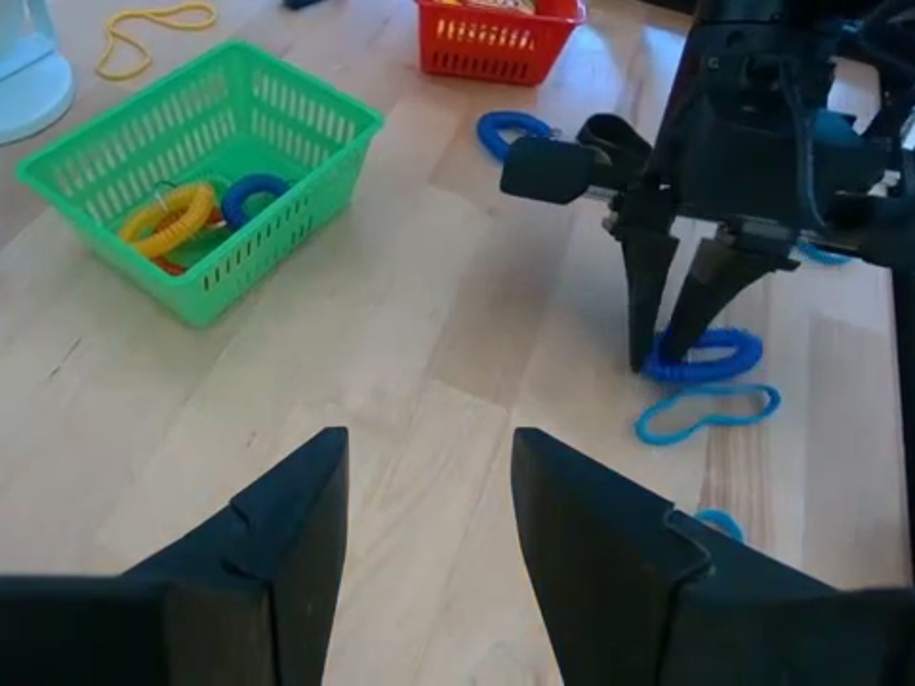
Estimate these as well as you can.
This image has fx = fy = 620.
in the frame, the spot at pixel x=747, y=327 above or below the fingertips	above
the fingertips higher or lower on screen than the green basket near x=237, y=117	lower
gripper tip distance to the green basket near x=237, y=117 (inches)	12.9
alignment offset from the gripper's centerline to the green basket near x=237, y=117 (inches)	3.7 to the left and 2.4 up
